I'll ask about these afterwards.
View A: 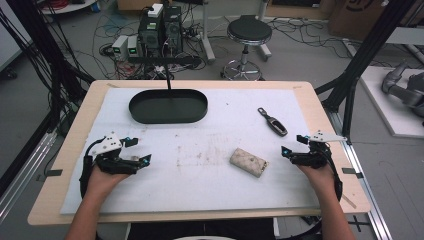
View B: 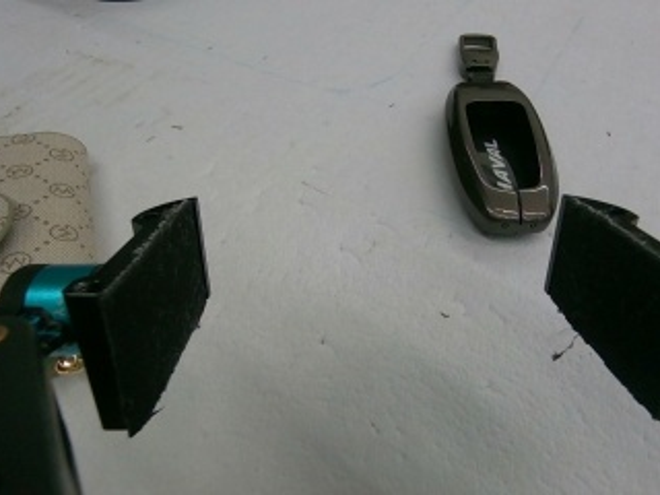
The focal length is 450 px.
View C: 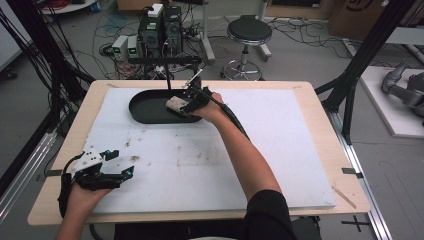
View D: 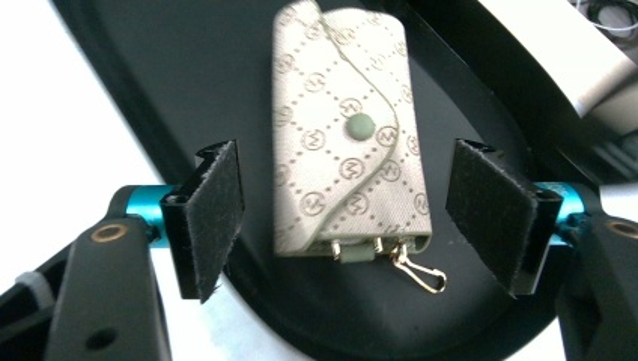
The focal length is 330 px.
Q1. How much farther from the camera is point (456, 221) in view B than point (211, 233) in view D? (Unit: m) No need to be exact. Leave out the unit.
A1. 0.09

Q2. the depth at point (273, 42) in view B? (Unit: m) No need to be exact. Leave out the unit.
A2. 0.27

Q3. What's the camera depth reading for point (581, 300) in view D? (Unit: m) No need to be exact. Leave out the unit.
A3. 0.07

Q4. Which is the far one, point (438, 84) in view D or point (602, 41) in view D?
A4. point (602, 41) in view D

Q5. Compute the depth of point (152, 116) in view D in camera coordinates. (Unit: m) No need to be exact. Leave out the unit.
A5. 0.15

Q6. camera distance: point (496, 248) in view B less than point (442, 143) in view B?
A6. Yep.

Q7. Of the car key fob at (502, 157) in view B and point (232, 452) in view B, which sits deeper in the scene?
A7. car key fob at (502, 157) in view B

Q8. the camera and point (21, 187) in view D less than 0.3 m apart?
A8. Yep.

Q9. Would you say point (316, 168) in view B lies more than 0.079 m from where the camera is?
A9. Yep.

